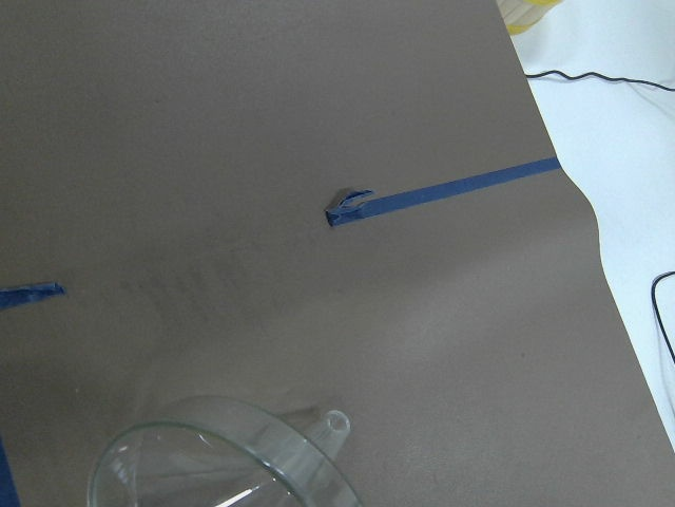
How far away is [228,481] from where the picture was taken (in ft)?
0.719

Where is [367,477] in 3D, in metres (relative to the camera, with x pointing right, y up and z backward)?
(0.016, -0.115, -0.253)

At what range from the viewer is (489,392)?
303 mm

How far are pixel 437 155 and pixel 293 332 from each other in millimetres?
160

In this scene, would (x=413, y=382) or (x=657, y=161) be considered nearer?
(x=413, y=382)

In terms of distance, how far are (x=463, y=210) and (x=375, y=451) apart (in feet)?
0.540

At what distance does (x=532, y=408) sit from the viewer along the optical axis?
315 millimetres

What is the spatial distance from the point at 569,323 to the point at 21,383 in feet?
1.082

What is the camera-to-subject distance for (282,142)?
279mm

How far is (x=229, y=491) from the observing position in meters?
0.218

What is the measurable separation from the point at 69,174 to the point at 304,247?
0.118 meters

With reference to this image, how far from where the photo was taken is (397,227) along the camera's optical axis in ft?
0.988

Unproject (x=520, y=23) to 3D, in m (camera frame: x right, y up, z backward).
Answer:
(0.219, 0.277, -0.584)

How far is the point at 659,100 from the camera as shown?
0.708 metres

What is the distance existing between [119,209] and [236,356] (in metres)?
0.089

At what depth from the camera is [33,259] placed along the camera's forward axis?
209 mm

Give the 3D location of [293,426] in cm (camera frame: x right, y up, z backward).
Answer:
(-2.2, -8.4, -24.2)

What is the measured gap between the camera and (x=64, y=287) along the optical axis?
0.212 m

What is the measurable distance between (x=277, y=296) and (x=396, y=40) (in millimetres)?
203

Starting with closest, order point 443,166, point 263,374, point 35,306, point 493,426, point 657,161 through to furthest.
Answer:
point 35,306, point 263,374, point 493,426, point 443,166, point 657,161

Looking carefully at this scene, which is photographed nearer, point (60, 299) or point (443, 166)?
point (60, 299)

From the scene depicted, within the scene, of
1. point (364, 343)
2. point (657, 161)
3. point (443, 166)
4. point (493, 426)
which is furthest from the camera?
point (657, 161)
